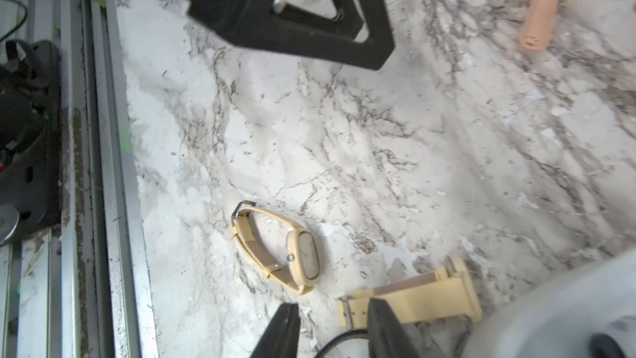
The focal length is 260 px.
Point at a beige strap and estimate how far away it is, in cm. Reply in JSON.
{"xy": [438, 294], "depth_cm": 13.6}
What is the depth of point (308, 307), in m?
0.173
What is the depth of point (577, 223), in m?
0.178
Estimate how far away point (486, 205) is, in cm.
18.8
